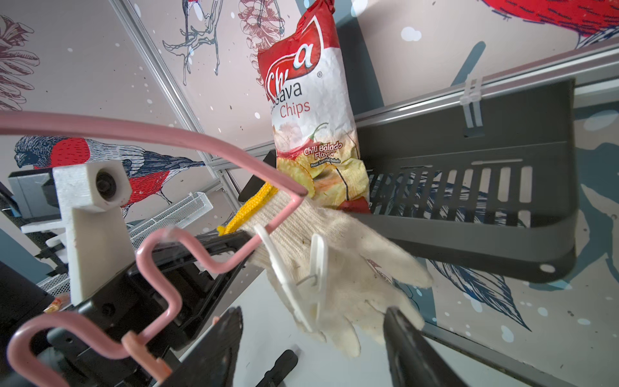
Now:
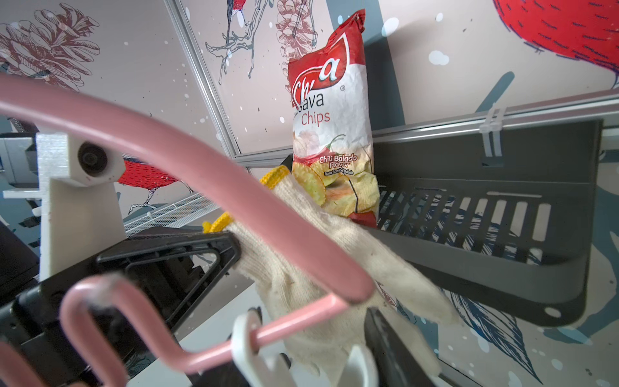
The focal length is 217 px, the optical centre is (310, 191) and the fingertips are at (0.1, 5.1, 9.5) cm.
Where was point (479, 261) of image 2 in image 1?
[473, 231]
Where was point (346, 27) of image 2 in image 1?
[315, 10]
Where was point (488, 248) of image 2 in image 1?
[480, 216]
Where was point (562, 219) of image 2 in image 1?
[544, 178]
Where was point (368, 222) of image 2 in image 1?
[360, 208]
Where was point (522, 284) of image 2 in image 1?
[516, 247]
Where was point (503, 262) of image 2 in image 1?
[496, 229]
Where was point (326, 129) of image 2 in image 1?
[307, 119]
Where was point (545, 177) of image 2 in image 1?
[524, 141]
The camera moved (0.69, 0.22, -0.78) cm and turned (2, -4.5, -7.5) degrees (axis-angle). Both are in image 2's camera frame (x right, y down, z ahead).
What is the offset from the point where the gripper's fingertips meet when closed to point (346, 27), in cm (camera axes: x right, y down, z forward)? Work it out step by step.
Match in image 1: (315, 10)
Lens distortion: small
Corrected for the turn = (315, 10) rotated by (-2, 4.5, 7.5) degrees = (354, 24)
Disparity in x = 354 − 346 = 8 px, too small to triangulate
Depth ≈ 23.6 cm
Right of the camera ≈ 3.9 cm
Down from the camera ≈ -16.6 cm
From the fingertips = (right, down, depth) − fingertips = (3.9, -16.6, 23.6) − (0.1, 5.1, 9.5) = (3.8, -21.7, 14.1) cm
If I closed now, would that point be between the fingertips? no
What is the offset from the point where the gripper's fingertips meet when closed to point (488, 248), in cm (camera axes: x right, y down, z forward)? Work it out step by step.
Match in image 1: (480, 216)
Lens distortion: small
Corrected for the turn = (480, 216) rotated by (-2, 4.5, 7.5) degrees = (505, 251)
Disparity in x = 505 − 488 = 17 px
Pixels from centre = 505 − 310 = 195 px
Depth = (focal length × move right − pixels from centre × move ahead) / disparity = (217 × 0.69 − 195 × (-0.78)) / 17 = (149.73 − (-152.1)) / 17 = 301.83 / 17 = 17.8 cm
Right of the camera ≈ 14.6 cm
Down from the camera ≈ 4.4 cm
From the fingertips = (right, down, depth) − fingertips = (14.6, 4.4, 17.8) − (0.1, 5.1, 9.5) = (14.5, -0.7, 8.3) cm
If I closed now, would that point be between the fingertips? no
